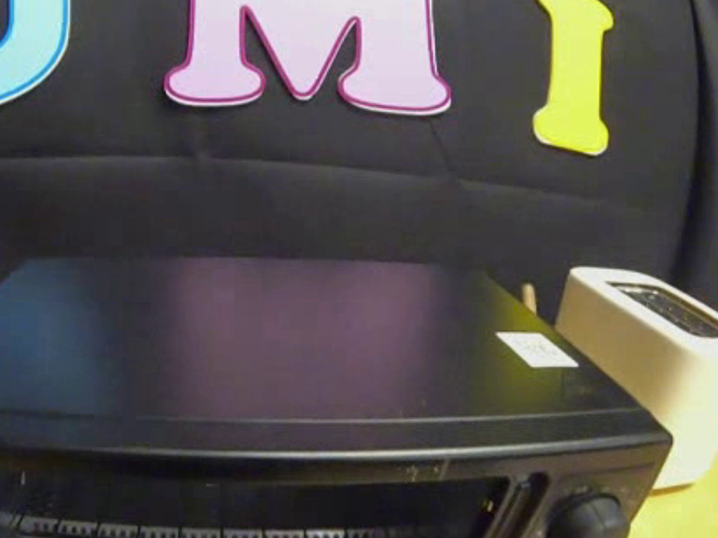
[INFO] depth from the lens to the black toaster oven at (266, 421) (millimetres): 183
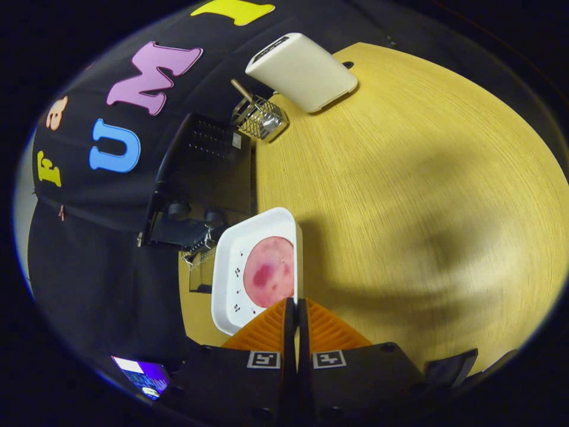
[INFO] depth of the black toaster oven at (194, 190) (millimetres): 273
